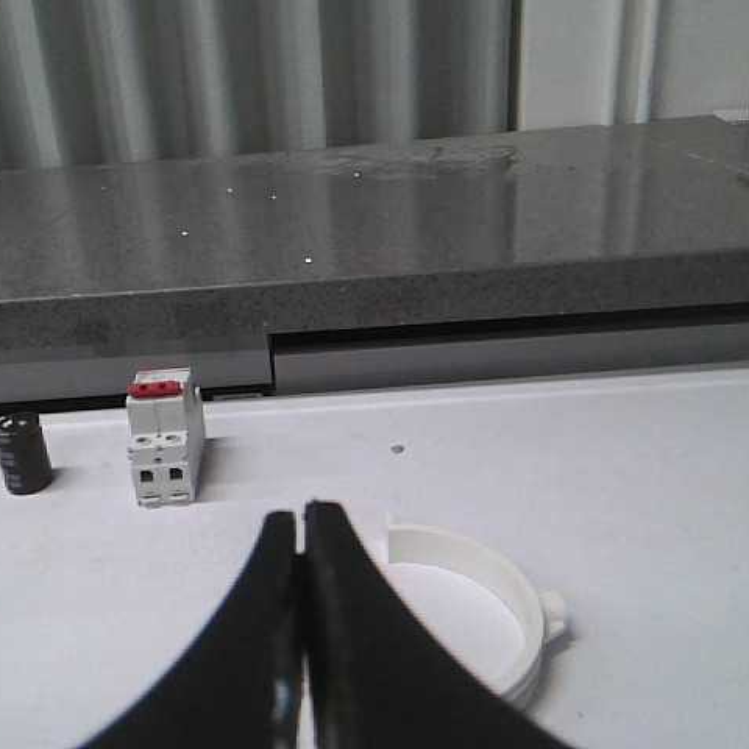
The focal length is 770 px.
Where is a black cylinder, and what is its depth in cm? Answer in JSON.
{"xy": [17, 437], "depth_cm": 48.1}
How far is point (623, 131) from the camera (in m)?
0.990
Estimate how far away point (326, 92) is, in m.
1.028
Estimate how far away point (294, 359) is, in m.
0.595
